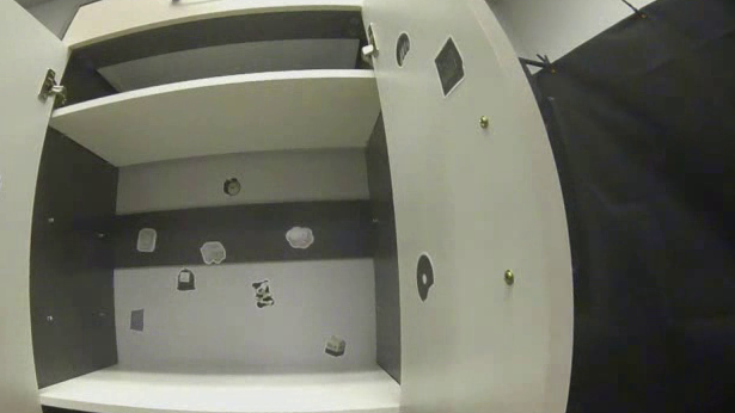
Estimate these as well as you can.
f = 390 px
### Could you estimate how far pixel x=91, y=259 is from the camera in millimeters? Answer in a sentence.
That's 539 mm.

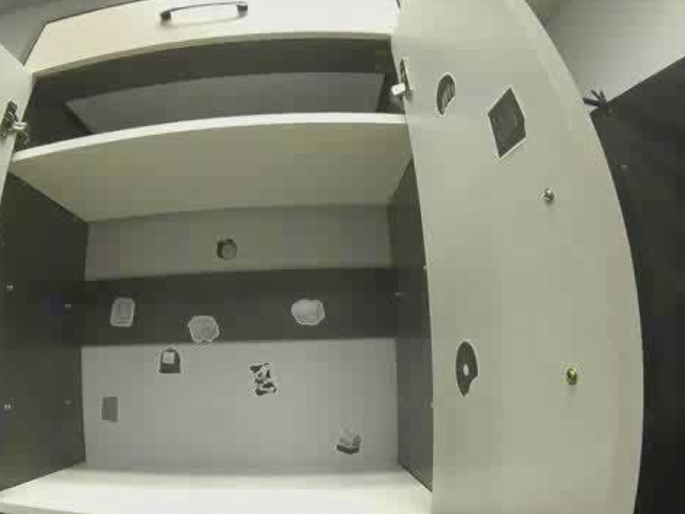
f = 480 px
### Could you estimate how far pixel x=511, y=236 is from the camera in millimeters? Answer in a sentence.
That's 278 mm.

